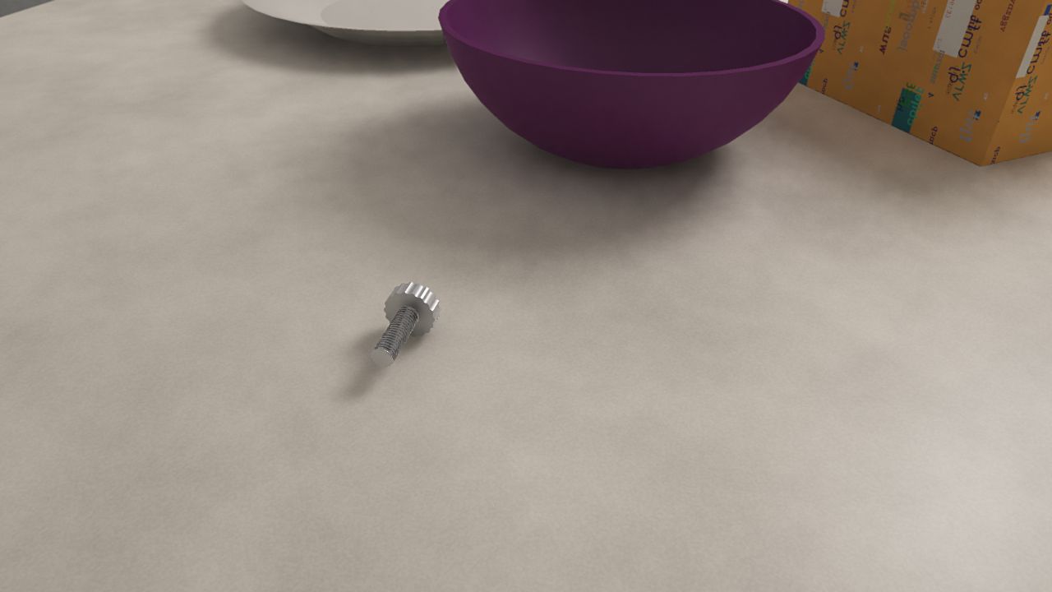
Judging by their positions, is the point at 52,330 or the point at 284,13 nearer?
the point at 52,330

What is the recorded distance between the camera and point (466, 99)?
0.35 meters

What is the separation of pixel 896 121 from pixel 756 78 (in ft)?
0.42

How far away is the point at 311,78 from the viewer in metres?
0.38

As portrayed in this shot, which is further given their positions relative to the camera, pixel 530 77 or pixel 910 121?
pixel 910 121

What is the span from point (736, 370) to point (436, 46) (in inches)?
11.87

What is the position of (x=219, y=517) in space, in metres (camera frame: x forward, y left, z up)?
(0.153, 0.063, -0.045)

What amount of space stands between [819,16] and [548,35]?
0.434ft

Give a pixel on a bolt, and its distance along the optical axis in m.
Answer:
(406, 319), 0.194 m

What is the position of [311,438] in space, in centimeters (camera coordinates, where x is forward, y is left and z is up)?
(17.2, 4.9, -3.3)

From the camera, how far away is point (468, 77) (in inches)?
10.83

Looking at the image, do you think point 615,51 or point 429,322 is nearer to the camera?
point 429,322

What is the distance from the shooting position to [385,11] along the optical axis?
473 millimetres

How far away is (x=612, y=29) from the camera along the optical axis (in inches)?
14.03

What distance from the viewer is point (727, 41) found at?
0.34m

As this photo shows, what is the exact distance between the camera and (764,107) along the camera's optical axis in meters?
0.26

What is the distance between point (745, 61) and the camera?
1.067 feet

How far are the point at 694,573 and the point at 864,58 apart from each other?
0.28m
